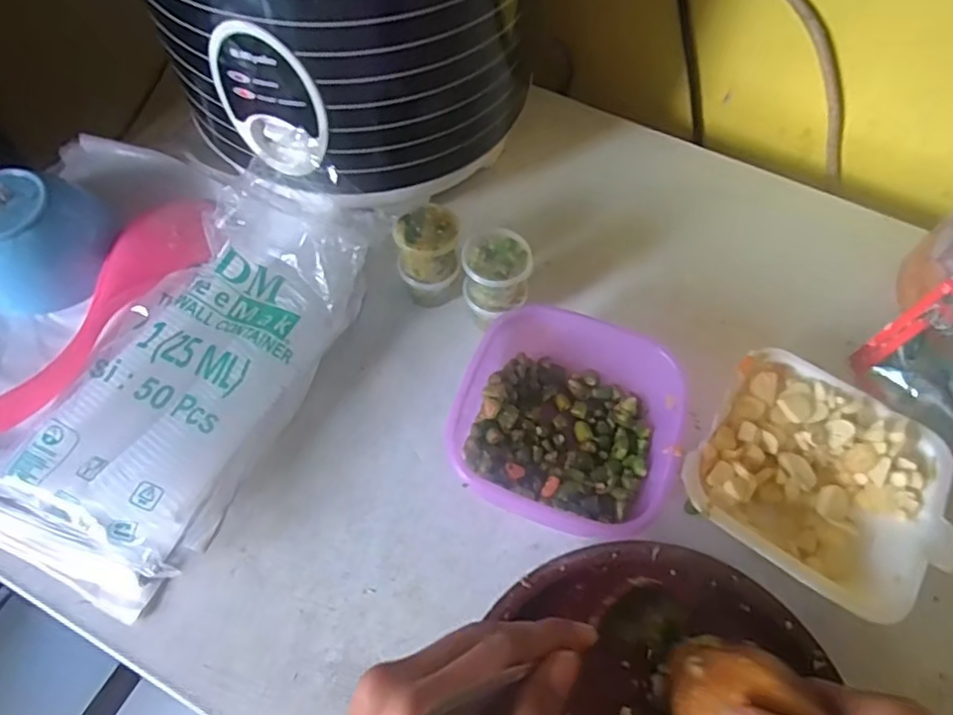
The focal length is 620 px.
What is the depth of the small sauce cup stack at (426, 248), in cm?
40.5
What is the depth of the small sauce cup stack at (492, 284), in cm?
39.9
